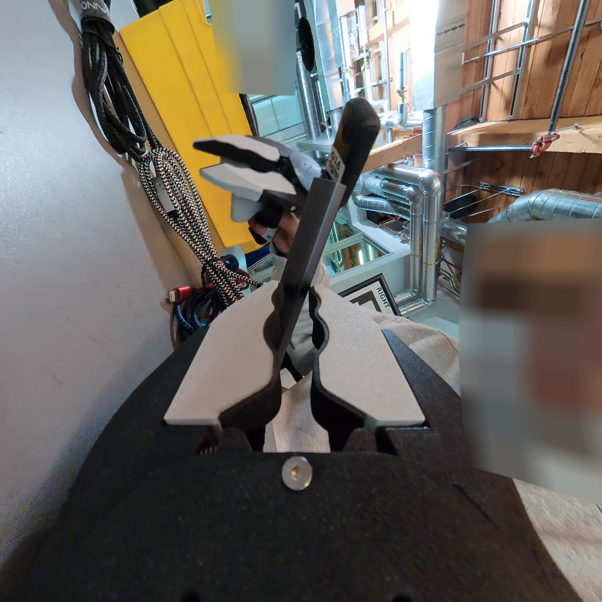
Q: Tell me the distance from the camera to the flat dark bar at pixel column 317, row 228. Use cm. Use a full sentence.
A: The estimated depth of the flat dark bar at pixel column 317, row 228 from the camera is 12.5 centimeters.
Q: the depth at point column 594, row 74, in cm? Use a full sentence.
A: The distance between the lens and point column 594, row 74 is 184.7 centimeters.
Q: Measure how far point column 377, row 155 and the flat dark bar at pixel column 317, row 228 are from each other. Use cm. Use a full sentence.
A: As the crow flies, point column 377, row 155 to the flat dark bar at pixel column 317, row 228 is 331.1 centimeters.
